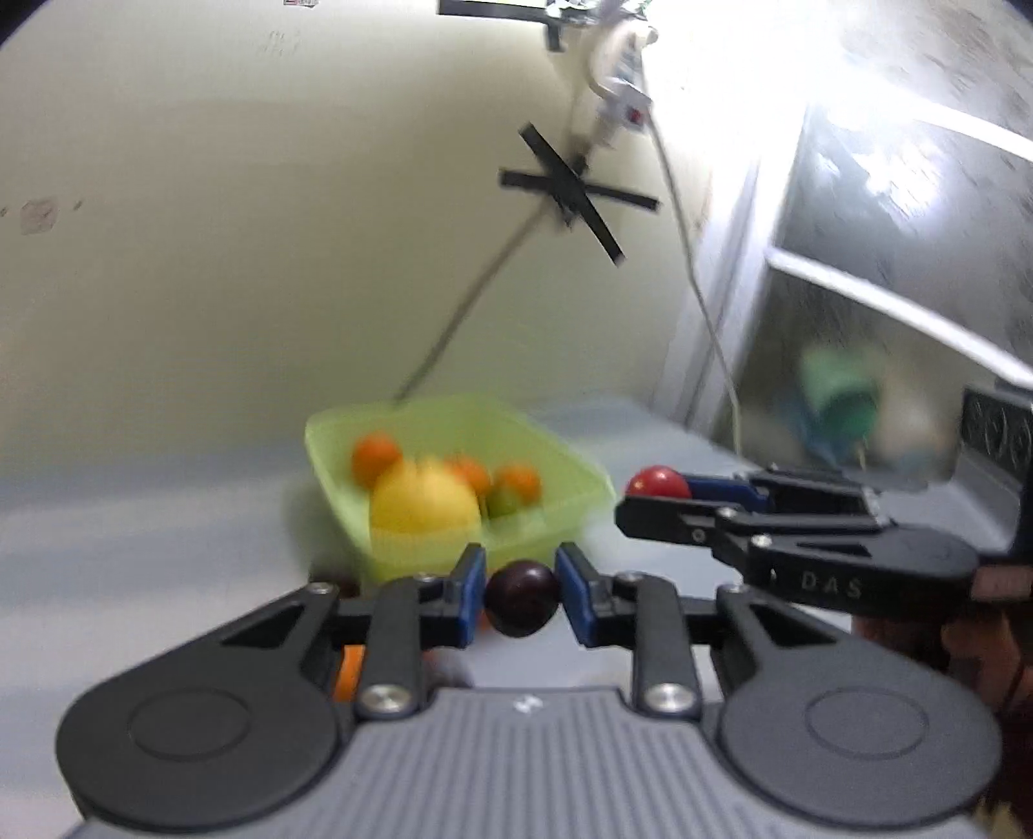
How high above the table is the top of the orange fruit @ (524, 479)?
About 0.036 m
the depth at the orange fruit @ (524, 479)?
About 0.354 m
